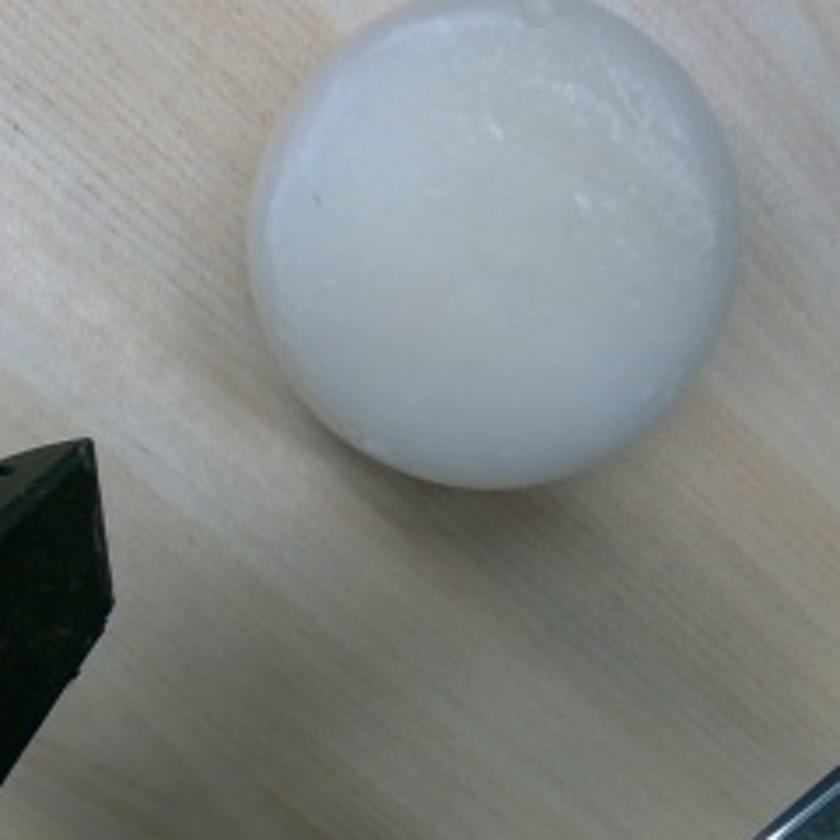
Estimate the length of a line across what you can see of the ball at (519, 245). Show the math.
Actual size ≈ 6.3 cm
Opposite edges: (250, 245), (736, 245)
Size in pixels = 736 - 250 = 486 px
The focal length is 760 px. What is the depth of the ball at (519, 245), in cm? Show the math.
Depth = focal length · actual size / size in pixels = 760 · 6.3 / 486 = 9.9 cm
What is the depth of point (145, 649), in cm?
15.0
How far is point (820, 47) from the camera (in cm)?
12.3
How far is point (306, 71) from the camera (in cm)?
12.4
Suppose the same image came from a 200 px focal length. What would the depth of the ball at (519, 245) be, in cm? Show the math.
Depth = focal length · actual size / size in pixels = 200 · 6.3 / 486 = 2.6 cm
